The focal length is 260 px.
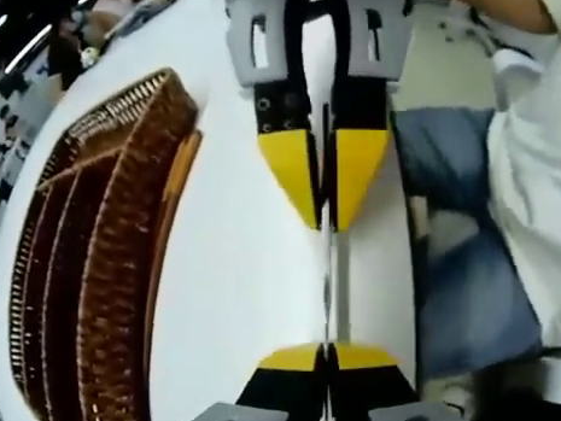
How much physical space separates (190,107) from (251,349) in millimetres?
186

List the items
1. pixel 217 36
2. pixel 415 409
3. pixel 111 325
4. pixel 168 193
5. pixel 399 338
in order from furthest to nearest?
1. pixel 217 36
2. pixel 168 193
3. pixel 111 325
4. pixel 399 338
5. pixel 415 409

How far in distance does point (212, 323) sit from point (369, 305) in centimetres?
9.1

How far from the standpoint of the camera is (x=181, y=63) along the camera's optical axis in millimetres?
239

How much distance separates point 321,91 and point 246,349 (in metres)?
0.176

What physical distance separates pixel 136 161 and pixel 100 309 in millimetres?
105

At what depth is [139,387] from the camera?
13.6cm

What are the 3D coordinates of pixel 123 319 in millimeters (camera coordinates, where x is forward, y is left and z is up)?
(145, 114, -72)

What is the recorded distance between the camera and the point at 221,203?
0.528 feet

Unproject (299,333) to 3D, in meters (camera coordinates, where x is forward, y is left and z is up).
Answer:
(0.123, -0.009, -0.065)

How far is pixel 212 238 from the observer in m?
0.155

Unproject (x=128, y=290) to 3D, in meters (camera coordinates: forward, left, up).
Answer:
(0.153, 0.111, -0.053)

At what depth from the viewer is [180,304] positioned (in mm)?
148

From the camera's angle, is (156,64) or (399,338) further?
(156,64)

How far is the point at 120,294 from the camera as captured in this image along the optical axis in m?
0.146

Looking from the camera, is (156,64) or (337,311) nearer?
(337,311)

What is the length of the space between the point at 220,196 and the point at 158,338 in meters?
0.107

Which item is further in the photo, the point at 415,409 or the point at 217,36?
the point at 217,36

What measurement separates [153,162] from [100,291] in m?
0.100

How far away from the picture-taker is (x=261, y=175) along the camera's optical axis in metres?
0.159

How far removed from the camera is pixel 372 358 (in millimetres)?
77

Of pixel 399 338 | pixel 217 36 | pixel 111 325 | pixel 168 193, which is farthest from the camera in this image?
pixel 217 36

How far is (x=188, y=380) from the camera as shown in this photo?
0.429ft
